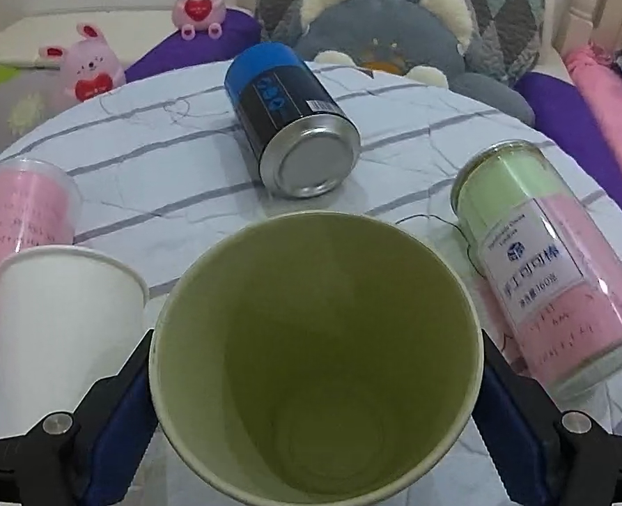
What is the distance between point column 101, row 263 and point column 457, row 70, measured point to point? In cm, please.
80 centimetres.
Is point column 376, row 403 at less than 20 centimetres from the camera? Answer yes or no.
Yes.
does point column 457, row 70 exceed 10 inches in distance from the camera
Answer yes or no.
Yes.
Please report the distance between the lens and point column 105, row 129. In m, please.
0.31 metres.
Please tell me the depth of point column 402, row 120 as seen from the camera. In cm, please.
34 centimetres.
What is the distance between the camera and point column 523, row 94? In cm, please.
76 centimetres.
